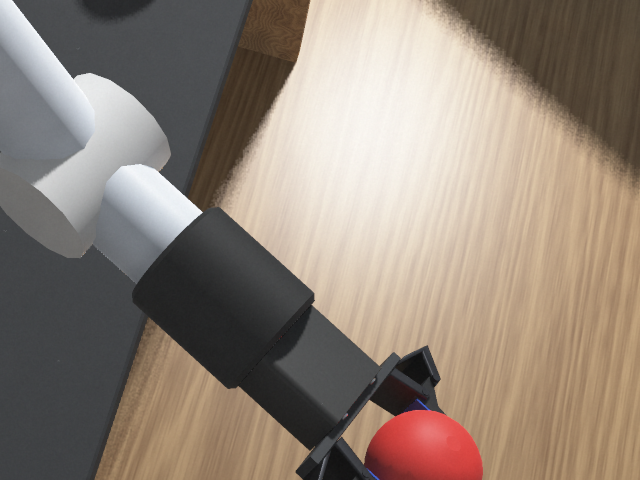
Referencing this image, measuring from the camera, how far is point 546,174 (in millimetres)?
1832

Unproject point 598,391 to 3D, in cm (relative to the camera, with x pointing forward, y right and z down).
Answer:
(170.4, 34.8, 18.9)

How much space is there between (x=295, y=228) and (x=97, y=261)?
2.821ft

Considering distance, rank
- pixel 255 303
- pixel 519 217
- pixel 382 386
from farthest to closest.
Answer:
pixel 519 217 > pixel 382 386 > pixel 255 303

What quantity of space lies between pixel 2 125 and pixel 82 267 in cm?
21.3

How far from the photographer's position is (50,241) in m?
0.751

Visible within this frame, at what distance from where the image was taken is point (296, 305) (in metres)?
0.719

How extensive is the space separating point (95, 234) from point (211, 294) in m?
0.074

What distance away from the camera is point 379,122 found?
1.834 metres

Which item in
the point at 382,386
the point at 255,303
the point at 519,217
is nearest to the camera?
the point at 255,303

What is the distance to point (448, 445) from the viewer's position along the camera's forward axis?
2.344 feet

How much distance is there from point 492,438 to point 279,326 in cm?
99.5

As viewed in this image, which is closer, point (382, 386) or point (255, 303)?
point (255, 303)

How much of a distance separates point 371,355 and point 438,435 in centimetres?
96.9

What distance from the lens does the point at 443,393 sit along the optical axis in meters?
1.676

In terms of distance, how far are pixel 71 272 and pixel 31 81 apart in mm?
230

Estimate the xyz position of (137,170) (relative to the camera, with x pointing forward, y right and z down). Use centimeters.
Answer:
(73.3, -9.8, -3.7)

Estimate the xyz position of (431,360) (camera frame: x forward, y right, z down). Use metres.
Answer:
(0.781, 0.064, 0.069)

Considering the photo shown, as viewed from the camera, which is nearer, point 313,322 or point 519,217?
point 313,322

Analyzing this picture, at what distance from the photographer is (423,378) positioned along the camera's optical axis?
2.557 ft

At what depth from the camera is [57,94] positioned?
0.699 m

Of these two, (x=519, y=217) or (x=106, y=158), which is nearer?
(x=106, y=158)

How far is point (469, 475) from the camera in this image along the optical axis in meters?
0.715
